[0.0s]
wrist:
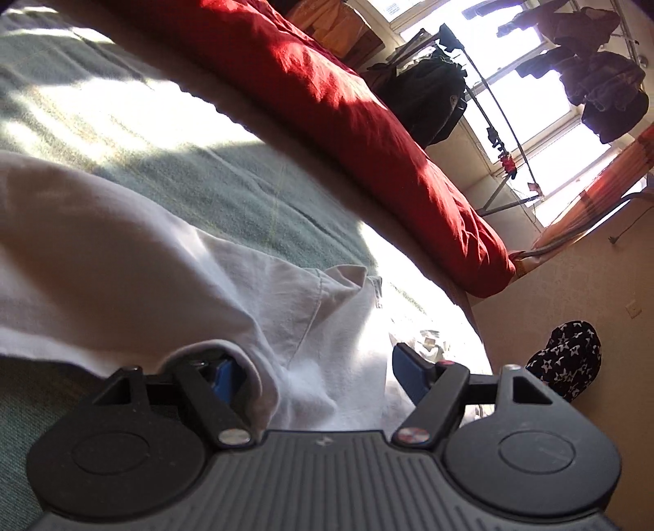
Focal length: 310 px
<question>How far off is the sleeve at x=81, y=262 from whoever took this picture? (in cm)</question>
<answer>11</answer>
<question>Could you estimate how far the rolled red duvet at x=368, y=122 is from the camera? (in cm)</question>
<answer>50</answer>
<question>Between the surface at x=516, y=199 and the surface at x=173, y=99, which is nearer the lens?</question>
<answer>surface at x=173, y=99</answer>
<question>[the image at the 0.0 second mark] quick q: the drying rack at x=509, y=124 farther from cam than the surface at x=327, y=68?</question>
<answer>yes</answer>
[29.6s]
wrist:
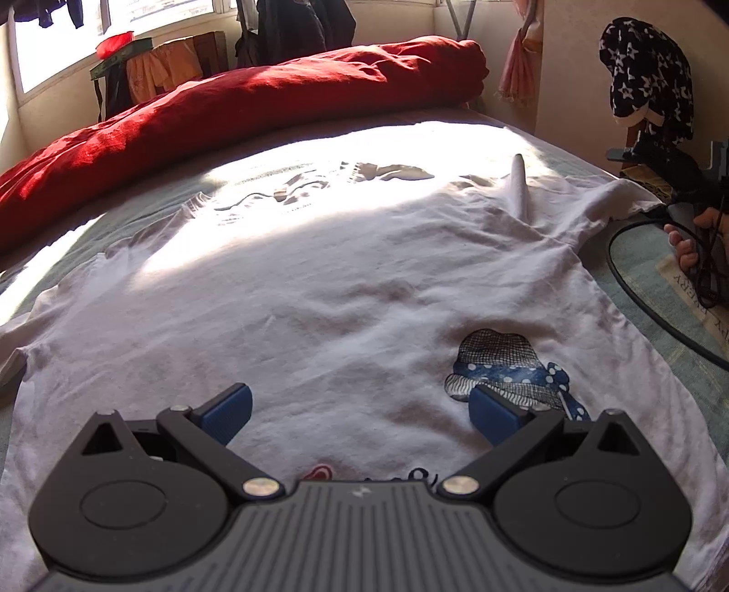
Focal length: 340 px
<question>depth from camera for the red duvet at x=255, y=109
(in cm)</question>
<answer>53</answer>
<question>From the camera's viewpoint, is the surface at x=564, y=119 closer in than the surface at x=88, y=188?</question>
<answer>no</answer>
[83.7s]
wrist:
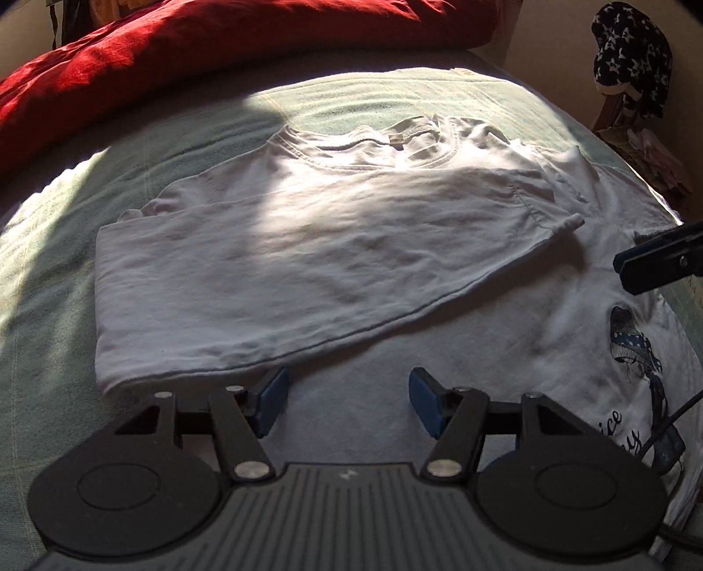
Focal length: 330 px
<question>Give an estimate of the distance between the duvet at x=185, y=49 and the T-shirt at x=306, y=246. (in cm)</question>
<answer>41</answer>
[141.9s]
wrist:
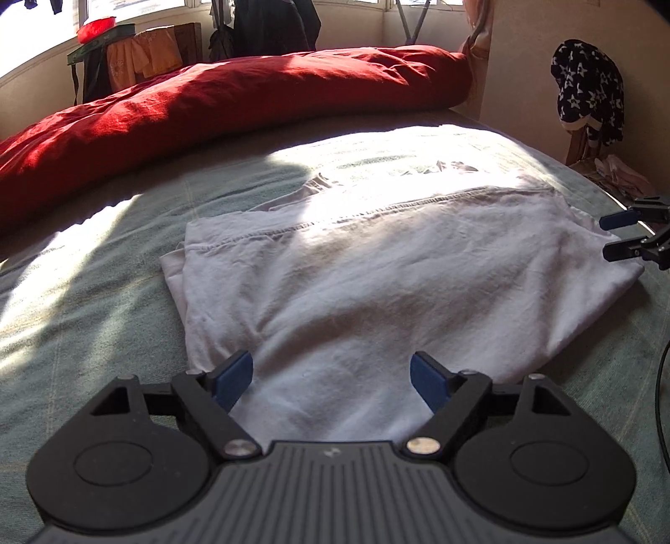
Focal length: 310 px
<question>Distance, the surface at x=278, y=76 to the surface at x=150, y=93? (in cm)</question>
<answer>25</answer>
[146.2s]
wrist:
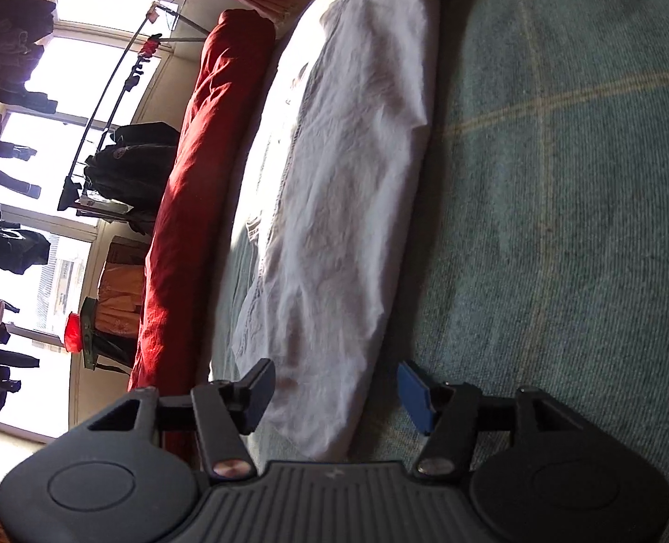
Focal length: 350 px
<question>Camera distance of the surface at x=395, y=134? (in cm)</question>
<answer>19</answer>
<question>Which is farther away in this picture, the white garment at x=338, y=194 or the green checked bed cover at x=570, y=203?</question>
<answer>white garment</answer>
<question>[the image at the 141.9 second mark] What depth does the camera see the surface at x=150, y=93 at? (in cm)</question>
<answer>43</answer>
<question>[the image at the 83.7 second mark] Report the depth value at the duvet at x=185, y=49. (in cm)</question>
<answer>33</answer>
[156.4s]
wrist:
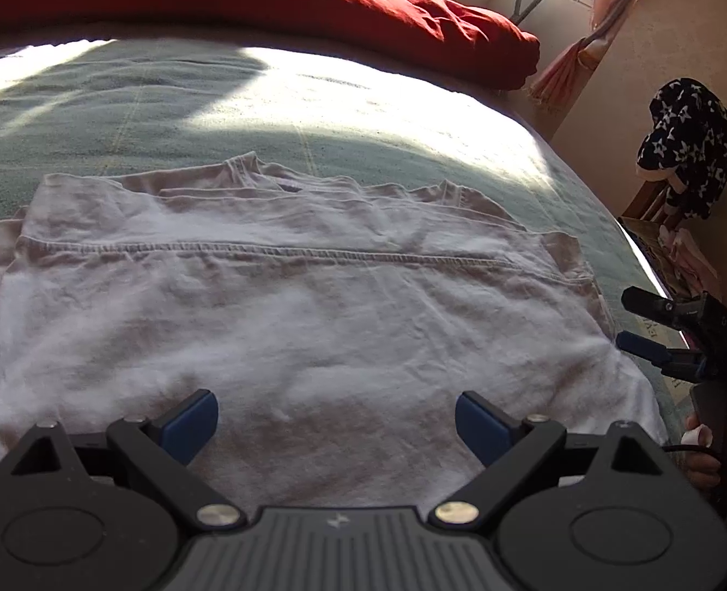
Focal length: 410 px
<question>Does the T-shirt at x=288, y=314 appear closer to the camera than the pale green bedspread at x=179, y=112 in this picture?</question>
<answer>yes</answer>
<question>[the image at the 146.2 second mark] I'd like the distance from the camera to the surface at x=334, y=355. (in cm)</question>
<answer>19</answer>
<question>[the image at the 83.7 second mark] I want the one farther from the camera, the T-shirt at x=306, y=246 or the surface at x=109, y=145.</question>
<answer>surface at x=109, y=145</answer>
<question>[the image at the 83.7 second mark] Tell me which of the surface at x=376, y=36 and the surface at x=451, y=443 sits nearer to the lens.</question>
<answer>surface at x=451, y=443</answer>
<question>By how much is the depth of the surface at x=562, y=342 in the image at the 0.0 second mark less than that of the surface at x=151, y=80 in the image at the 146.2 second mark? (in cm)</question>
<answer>107</answer>
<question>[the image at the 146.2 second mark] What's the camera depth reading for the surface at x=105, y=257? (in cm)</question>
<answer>197</answer>
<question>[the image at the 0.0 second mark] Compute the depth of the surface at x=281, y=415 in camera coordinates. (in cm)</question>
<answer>16</answer>
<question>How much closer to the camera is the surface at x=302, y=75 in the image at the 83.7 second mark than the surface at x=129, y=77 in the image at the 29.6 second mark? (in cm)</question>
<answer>68</answer>
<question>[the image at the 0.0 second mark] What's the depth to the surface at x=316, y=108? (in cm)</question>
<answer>43</answer>
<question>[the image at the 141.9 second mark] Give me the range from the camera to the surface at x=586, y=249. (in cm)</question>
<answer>26</answer>
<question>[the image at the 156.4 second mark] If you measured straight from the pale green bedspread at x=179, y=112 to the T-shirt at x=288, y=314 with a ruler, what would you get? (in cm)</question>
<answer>25</answer>
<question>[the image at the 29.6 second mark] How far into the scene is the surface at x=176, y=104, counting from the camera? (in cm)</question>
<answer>49</answer>
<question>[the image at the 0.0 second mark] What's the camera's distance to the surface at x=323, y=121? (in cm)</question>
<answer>45</answer>
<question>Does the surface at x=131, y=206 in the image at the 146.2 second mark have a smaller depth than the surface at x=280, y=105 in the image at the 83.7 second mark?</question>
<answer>no</answer>
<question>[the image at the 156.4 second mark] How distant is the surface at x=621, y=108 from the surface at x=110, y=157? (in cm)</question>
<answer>190</answer>
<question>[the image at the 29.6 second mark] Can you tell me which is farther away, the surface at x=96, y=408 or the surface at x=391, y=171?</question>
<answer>surface at x=391, y=171</answer>
